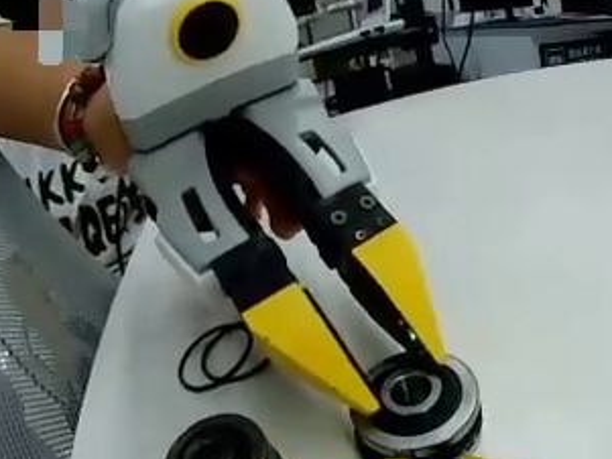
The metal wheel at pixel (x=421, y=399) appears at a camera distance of 0.120 m.
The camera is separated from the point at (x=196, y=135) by 0.169 m.
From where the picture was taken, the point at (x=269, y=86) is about 0.172 m away.
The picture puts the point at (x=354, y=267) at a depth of 0.142 m.
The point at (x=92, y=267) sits 0.331 m from the camera.
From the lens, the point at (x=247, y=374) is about 0.185 m away.
